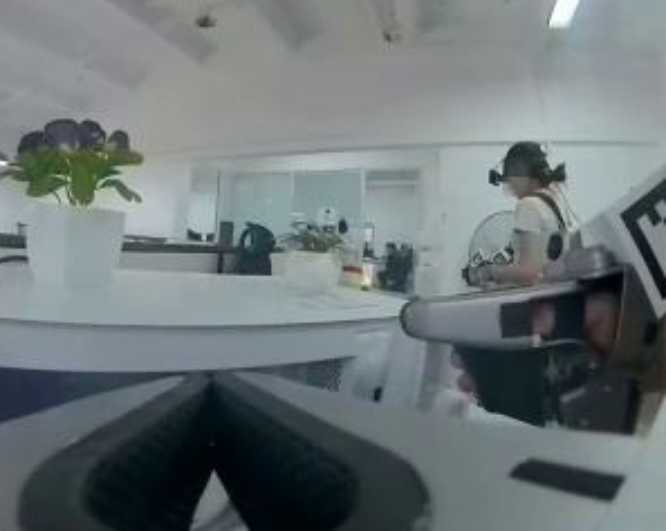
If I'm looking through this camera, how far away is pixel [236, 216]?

4.81 meters

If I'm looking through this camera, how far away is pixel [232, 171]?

4.65 meters

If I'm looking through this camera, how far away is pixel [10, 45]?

2.20 meters

